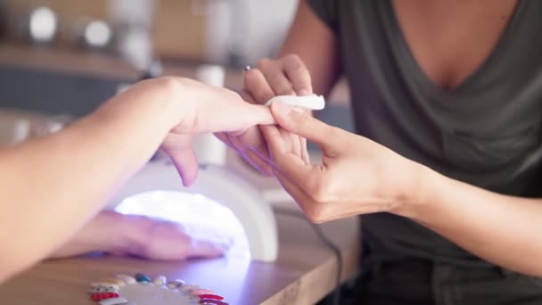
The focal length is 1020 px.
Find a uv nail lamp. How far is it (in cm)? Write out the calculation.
Position in the image: (212, 191)
Opposite edges: (137, 173), (276, 230)
Span in the image = sqrt((276 - 137)**2 + (230 - 173)**2) = 150 px
Real span ~ 16.2 cm
Distance = focal length * real span / span in the image = 1020 * 16.2 / 150 = 110.2 cm
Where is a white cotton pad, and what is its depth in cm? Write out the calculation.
Position in the image: (300, 101)
Opposite edges: (267, 101), (324, 103)
Span in the image = sqrt((324 - 267)**2 + (103 - 101)**2) = 57 px
Real span ~ 5.9 cm
Distance = focal length * real span / span in the image = 1020 * 5.9 / 57 = 105.6 cm
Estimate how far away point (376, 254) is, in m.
1.248
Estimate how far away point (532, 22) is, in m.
1.197
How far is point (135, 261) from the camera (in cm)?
104.7
